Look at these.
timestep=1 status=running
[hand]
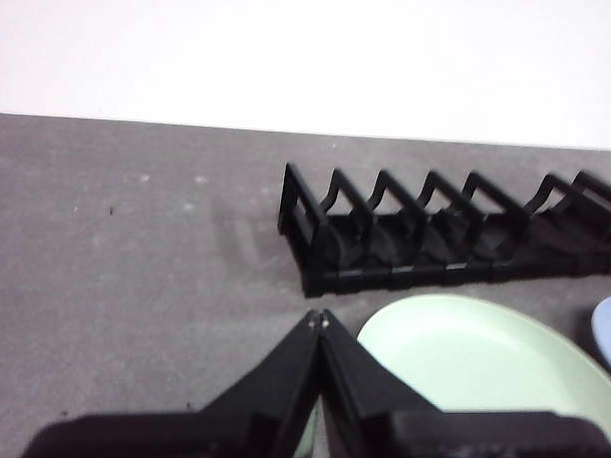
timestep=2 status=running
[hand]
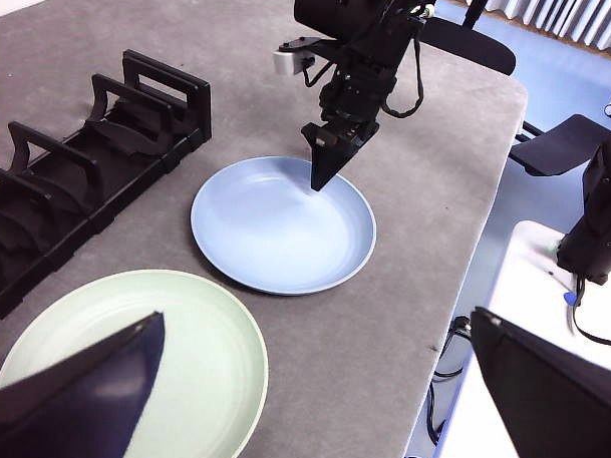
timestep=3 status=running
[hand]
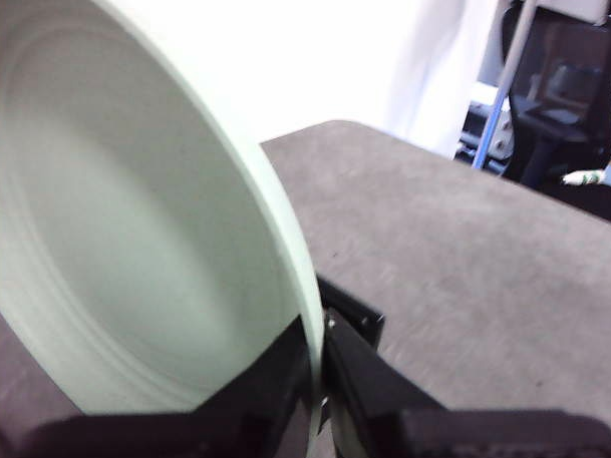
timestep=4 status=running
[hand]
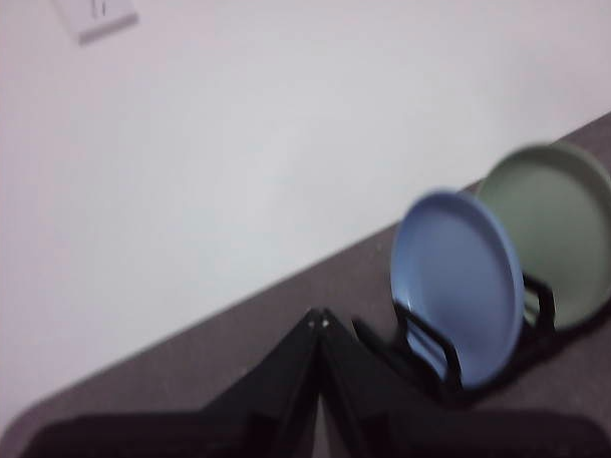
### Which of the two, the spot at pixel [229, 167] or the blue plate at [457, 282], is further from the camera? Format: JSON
{"answer": "spot at pixel [229, 167]"}

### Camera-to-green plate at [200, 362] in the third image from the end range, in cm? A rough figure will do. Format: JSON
{"answer_cm": 40}

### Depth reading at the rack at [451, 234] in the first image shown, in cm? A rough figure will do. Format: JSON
{"answer_cm": 49}

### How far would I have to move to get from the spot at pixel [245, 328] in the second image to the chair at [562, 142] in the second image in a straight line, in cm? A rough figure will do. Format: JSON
{"answer_cm": 130}

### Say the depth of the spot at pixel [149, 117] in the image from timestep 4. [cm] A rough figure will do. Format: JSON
{"answer_cm": 72}

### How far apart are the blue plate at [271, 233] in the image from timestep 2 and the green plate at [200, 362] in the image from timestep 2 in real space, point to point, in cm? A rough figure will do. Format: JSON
{"answer_cm": 17}

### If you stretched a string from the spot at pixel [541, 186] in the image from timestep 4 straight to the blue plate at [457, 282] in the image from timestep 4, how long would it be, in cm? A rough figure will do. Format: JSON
{"answer_cm": 14}

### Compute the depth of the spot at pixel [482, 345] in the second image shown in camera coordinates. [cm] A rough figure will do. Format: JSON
{"answer_cm": 11}

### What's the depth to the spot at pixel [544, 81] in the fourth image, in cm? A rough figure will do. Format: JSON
{"answer_cm": 87}

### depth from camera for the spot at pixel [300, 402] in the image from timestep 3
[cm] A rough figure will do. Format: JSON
{"answer_cm": 10}

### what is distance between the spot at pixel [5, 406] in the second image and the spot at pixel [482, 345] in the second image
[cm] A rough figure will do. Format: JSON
{"answer_cm": 10}

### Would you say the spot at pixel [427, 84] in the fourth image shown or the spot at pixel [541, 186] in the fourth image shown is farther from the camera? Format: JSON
{"answer": "spot at pixel [427, 84] in the fourth image shown"}

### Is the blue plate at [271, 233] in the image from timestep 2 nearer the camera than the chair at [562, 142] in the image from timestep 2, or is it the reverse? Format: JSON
{"answer": "blue plate"}

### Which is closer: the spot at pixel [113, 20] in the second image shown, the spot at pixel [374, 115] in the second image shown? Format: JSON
{"answer": "spot at pixel [374, 115] in the second image shown"}

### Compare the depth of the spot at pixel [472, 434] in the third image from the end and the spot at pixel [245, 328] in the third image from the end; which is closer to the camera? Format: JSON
{"answer": "spot at pixel [472, 434] in the third image from the end"}

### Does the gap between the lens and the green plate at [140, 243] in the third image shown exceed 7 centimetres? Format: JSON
{"answer": true}

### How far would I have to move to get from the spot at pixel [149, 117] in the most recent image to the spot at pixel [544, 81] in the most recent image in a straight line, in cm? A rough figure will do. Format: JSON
{"answer_cm": 73}

